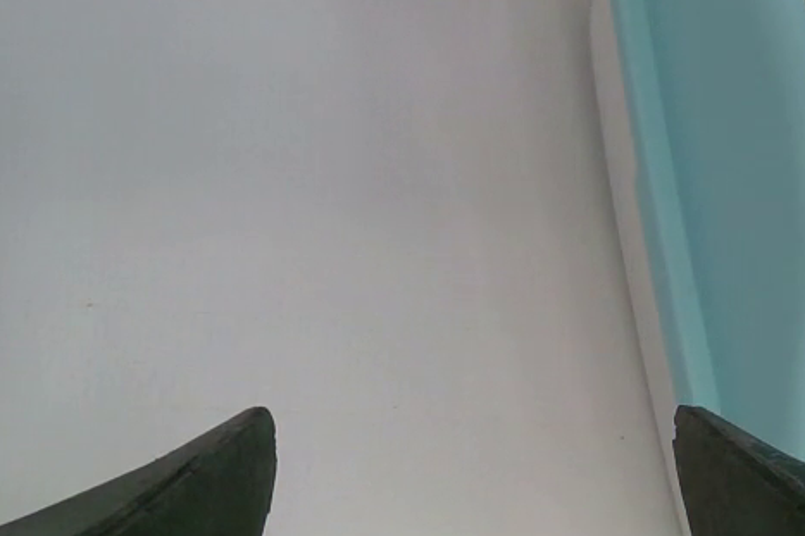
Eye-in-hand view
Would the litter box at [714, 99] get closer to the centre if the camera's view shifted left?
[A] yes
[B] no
[B]
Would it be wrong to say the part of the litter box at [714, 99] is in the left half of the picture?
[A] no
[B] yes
[B]
